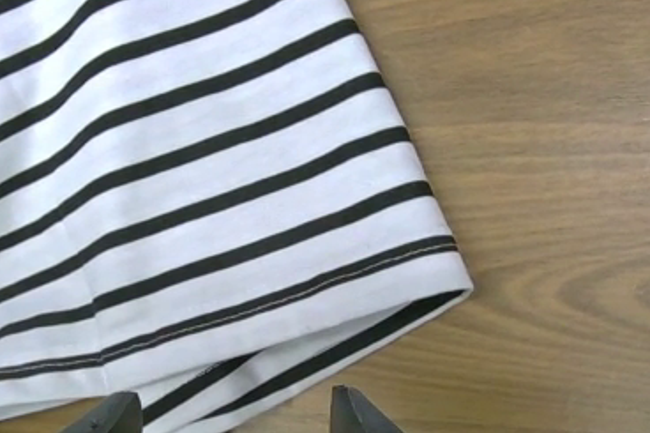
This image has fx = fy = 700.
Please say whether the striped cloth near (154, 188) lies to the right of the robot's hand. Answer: No
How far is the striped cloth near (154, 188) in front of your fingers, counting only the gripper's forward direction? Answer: ~10.1 centimetres
